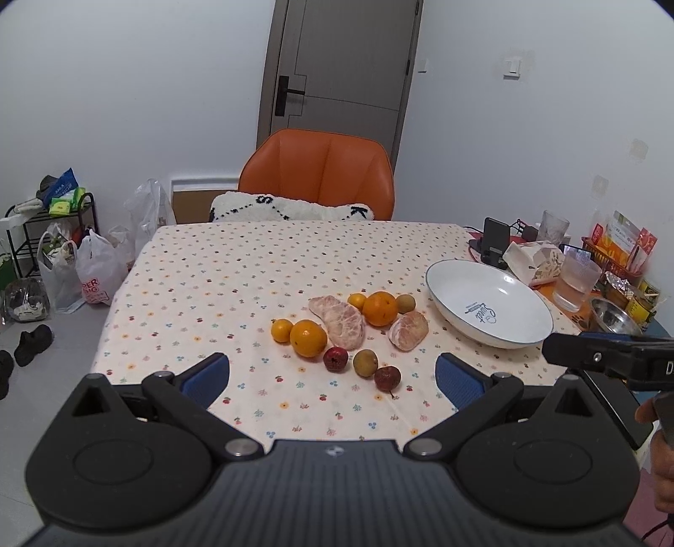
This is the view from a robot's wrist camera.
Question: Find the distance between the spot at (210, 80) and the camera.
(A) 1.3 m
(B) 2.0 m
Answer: A

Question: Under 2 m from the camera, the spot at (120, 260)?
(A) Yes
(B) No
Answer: A

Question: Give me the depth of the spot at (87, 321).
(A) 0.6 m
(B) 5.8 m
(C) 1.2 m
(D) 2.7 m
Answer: C

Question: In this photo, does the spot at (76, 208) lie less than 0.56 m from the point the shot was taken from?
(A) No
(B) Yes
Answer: A

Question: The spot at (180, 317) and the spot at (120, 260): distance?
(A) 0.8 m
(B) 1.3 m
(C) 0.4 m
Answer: B

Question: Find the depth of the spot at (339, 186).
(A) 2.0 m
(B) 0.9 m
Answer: B

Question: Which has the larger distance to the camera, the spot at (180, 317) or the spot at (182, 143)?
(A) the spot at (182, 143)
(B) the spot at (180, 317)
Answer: A

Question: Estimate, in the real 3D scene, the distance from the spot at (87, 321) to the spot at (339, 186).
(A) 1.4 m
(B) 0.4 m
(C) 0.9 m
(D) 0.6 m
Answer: A

